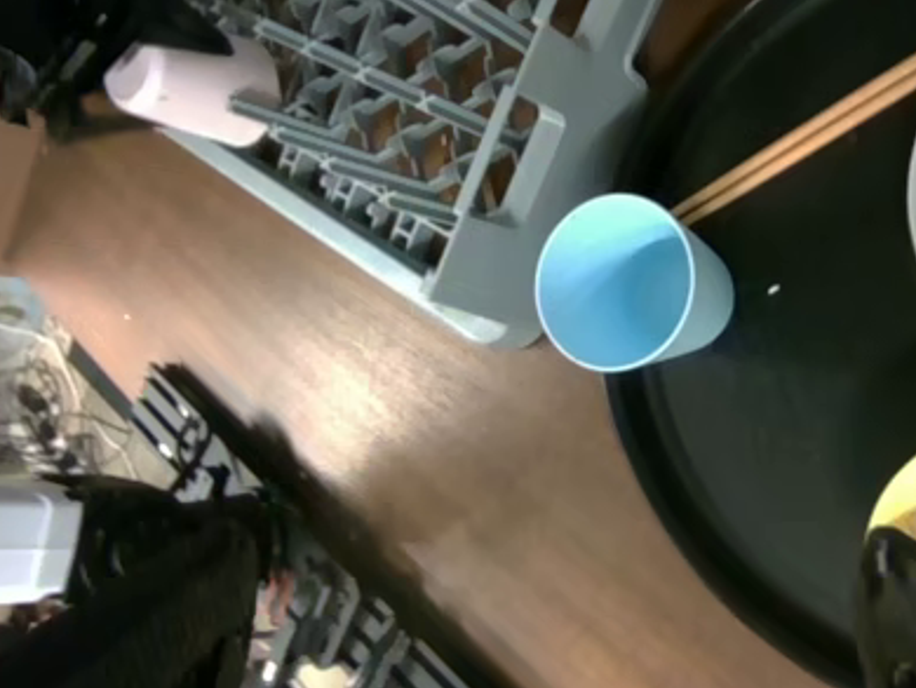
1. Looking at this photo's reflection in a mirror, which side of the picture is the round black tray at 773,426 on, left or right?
left
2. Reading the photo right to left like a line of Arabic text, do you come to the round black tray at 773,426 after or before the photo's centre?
before
